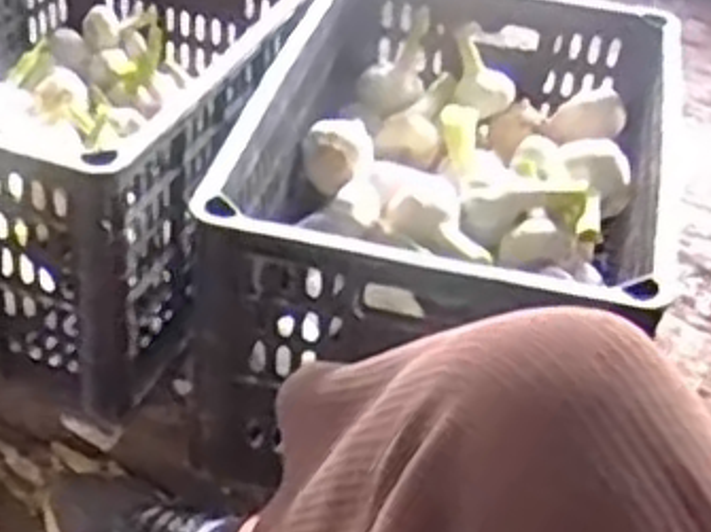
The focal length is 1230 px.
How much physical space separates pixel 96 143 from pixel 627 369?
632 millimetres

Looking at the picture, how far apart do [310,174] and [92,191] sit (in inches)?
8.29

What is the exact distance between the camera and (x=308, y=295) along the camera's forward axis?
77.2 cm

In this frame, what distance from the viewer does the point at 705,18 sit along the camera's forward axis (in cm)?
142.3

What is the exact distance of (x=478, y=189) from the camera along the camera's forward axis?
36.53 inches

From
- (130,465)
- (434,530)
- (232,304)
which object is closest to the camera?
(434,530)

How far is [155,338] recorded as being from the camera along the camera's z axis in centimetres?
94.5

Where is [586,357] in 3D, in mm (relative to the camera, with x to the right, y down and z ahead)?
(94, 37, 495)

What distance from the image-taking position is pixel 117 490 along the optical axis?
0.89m

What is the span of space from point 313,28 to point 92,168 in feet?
0.86

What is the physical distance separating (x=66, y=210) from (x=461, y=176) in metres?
0.32

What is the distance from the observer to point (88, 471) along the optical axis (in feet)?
3.04

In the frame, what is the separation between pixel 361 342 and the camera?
0.79 m

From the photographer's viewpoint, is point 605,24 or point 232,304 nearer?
point 232,304

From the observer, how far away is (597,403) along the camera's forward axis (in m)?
0.48

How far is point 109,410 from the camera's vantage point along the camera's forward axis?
0.90 metres

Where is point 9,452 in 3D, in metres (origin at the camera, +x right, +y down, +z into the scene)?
(-0.265, 0.143, 0.945)

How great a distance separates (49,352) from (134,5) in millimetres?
385

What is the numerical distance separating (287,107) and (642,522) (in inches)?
20.40

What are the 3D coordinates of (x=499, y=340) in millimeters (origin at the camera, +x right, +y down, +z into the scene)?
(61, 31, 515)

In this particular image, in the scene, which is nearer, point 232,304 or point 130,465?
point 232,304

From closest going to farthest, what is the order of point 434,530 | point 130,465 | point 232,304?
point 434,530 < point 232,304 < point 130,465
